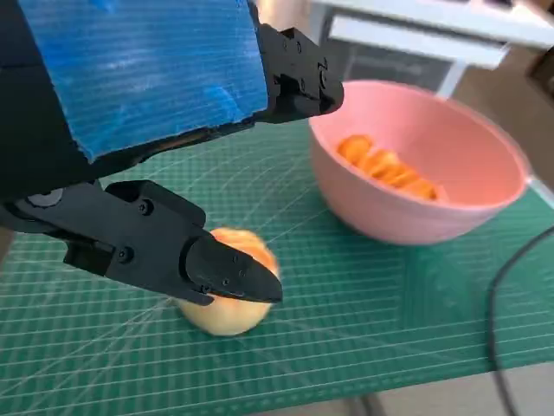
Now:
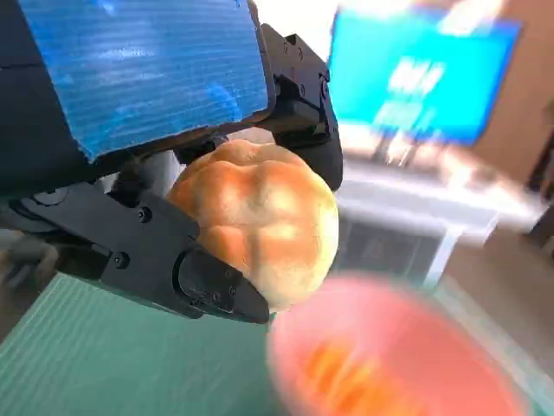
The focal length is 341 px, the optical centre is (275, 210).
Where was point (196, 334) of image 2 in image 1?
[224, 154]
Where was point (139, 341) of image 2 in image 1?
[174, 161]
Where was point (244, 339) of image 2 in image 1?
[269, 156]
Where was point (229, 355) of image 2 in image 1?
[259, 169]
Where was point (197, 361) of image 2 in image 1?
[231, 174]
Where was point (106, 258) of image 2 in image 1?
on the gripper
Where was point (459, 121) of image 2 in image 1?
out of view
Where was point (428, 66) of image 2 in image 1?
out of view
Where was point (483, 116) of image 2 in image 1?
out of view
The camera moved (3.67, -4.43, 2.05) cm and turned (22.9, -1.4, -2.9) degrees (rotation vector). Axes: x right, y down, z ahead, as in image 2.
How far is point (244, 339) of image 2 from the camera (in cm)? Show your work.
Match in image 1: (269, 156)
Lens distortion: small
Corrected for the turn = (269, 156) rotated by (-22.9, 1.4, 2.9) degrees = (277, 294)
Parallax in y = 294 − 339 = -45 px
Pixels from centre = 294 − 210 = 84 px
Depth = (focal length × move down − pixels from centre × move ahead) ÷ parallax = (341 × (-4.43) − 84 × 2.05) ÷ (-45) = (-1510.63 − 172.2) ÷ (-45) = -1682.83 ÷ (-45) = 37.4 cm
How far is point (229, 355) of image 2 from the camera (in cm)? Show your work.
Match in image 1: (259, 169)
Lens distortion: small
Corrected for the turn = (259, 169) rotated by (-22.9, 1.4, 2.9) degrees = (266, 307)
Parallax in y = 307 − 355 = -48 px
Pixels from centre = 307 − 210 = 97 px
Depth = (focal length × move down − pixels from centre × move ahead) ÷ parallax = (341 × (-4.43) − 97 × 2.05) ÷ (-48) = (-1510.63 − 198.85) ÷ (-48) = -1709.48 ÷ (-48) = 35.6 cm
